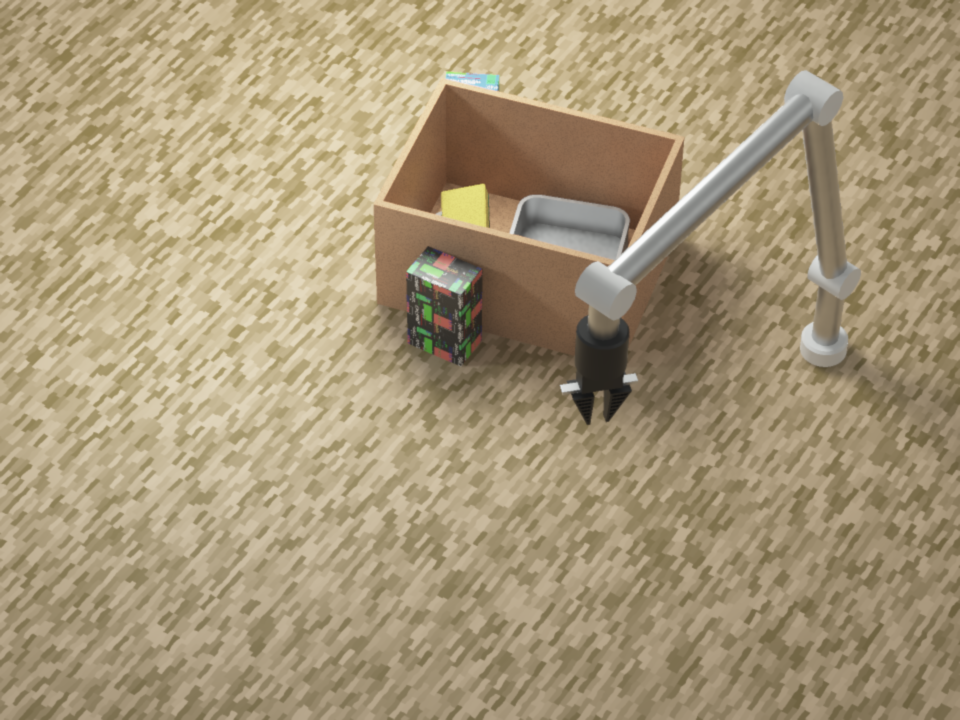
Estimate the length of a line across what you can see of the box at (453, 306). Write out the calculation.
Physical size ≈ 11.3 cm
Endpoints: (407, 306), (481, 306)
Size in the image = 481 − 407 = 74 px
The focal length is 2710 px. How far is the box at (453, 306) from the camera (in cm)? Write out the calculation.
Depth = focal length × physical size ÷ size in the image = 2710 × 11.3 ÷ 74 = 413.8 cm
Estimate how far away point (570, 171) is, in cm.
431.2
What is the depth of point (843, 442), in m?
4.07
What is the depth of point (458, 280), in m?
4.06
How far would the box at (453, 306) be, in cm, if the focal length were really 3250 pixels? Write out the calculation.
Depth = focal length × physical size ÷ size in the image = 3250 × 11.3 ÷ 74 = 496.3 cm
